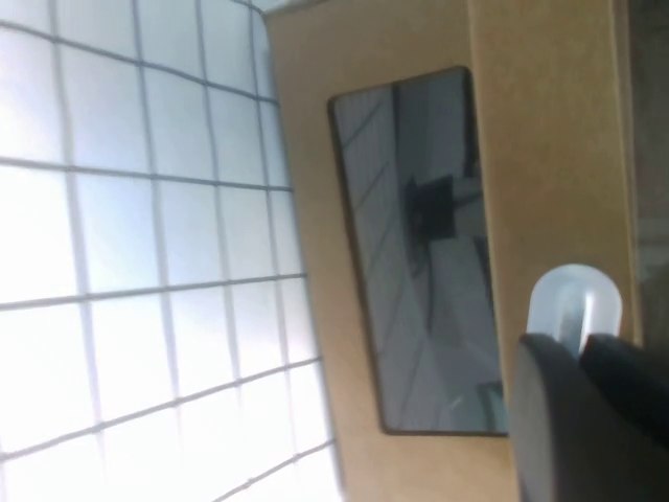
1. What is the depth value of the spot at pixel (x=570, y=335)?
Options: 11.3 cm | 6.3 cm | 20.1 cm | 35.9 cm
11.3 cm
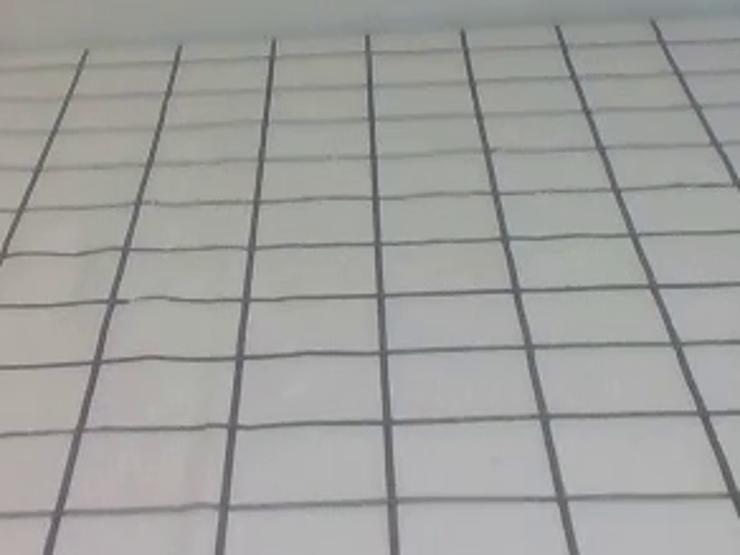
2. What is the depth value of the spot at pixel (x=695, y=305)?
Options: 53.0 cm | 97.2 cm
53.0 cm
